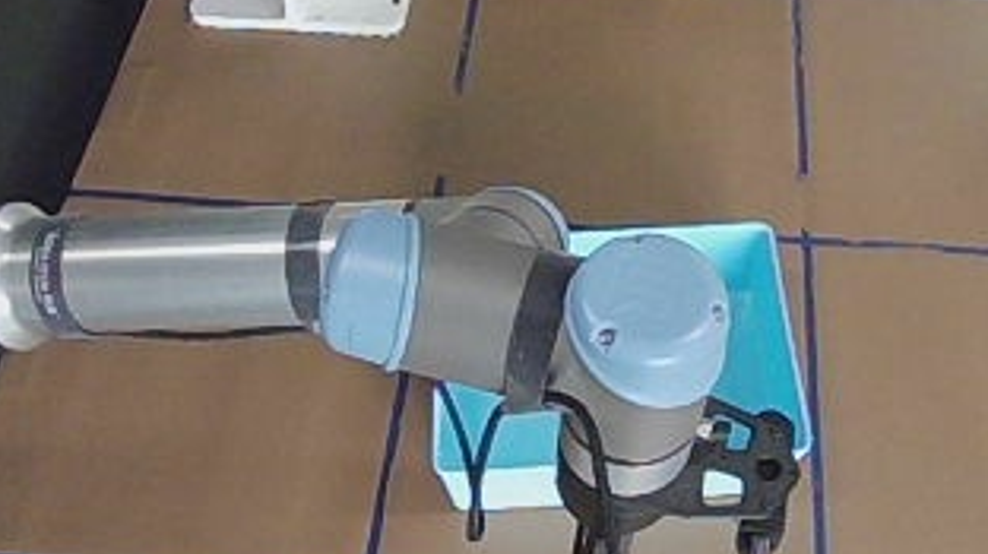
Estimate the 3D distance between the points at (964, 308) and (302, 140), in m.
0.738
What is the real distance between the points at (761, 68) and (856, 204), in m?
0.222
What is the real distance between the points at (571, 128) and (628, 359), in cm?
83.0
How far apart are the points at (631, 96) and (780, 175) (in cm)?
19.9
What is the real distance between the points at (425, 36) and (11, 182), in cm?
50.3
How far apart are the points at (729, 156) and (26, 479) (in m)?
0.780
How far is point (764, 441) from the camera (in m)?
0.661
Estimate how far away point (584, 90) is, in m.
1.362
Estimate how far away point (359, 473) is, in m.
1.086
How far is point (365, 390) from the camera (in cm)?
113.2
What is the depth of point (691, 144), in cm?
131.0
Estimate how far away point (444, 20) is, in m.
1.426
